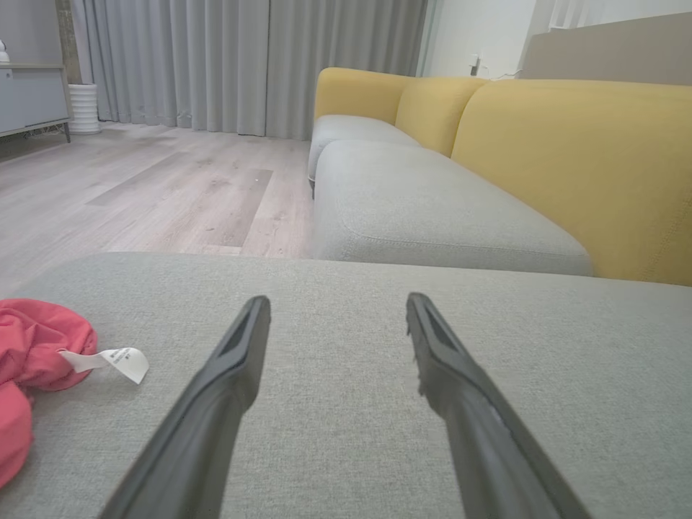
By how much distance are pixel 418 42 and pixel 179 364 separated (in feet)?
12.953

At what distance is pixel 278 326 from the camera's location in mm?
319

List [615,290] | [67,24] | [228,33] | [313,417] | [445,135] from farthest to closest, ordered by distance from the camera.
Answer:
[228,33] > [67,24] > [445,135] > [615,290] > [313,417]

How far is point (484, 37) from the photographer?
213.9cm

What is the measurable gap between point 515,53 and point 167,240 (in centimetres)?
184.7

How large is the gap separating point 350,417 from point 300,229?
4.355ft

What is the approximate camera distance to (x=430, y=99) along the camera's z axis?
1.968 meters

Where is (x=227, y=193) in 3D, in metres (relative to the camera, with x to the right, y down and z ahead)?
(-0.623, -0.346, 1.845)

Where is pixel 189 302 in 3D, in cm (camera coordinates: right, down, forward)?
(-15.6, 4.3, 34.3)

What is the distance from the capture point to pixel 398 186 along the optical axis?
901 mm

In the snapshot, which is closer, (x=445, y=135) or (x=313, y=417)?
(x=313, y=417)

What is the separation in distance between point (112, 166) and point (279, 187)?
3.307ft

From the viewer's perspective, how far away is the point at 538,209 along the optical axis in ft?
3.297

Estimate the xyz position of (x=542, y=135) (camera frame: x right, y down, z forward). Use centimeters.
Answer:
(56.6, -35.7, 103.5)

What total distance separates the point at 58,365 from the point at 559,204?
41.14 inches

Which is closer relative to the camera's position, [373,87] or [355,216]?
[355,216]

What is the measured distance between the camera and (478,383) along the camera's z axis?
0.071 metres

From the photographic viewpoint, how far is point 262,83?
11.361 ft

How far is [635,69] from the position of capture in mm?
1108

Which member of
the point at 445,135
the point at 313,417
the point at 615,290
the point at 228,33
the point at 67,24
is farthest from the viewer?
the point at 228,33

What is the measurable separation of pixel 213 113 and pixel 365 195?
10.834ft

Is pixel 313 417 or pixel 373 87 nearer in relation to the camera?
pixel 313 417

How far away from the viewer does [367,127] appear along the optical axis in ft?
7.207
